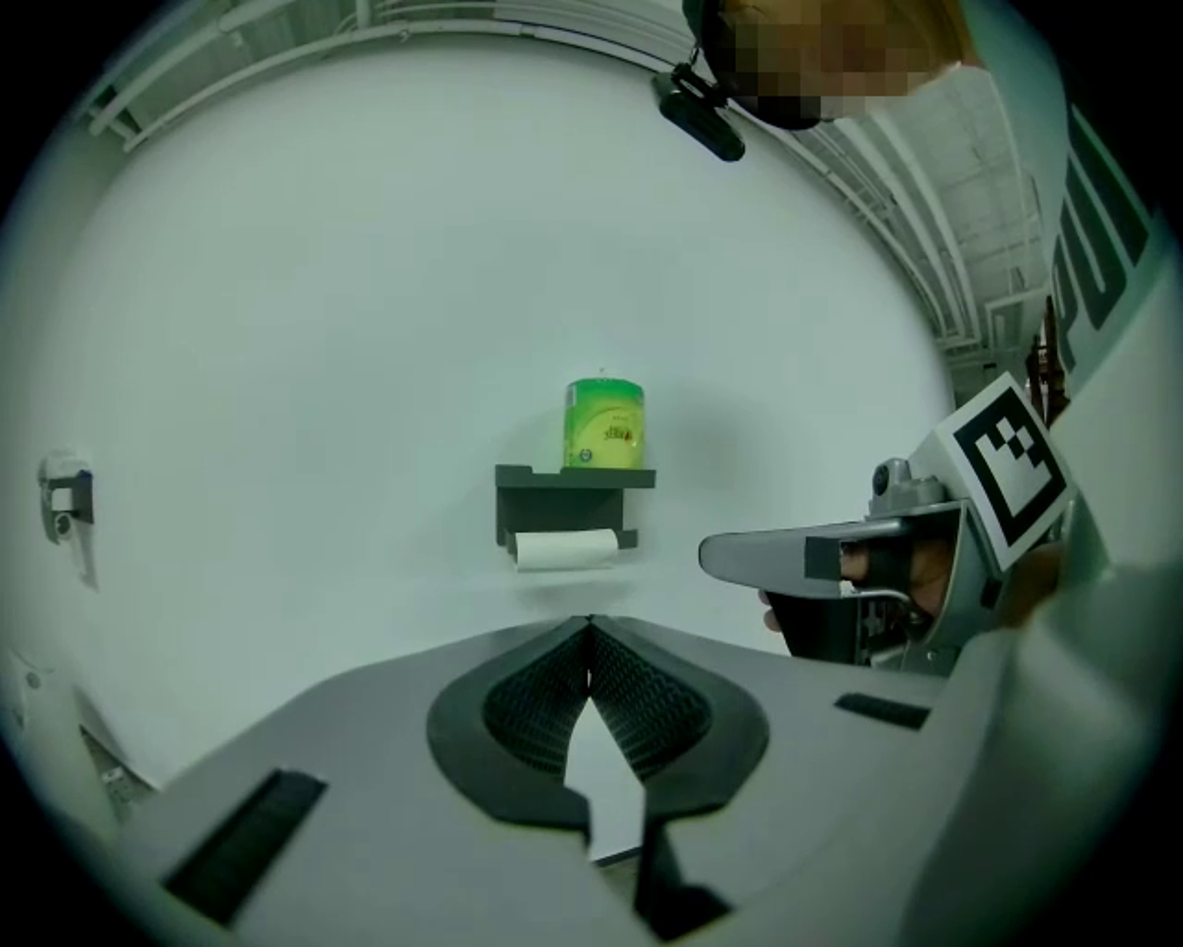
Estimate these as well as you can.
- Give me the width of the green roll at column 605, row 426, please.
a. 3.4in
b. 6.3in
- a
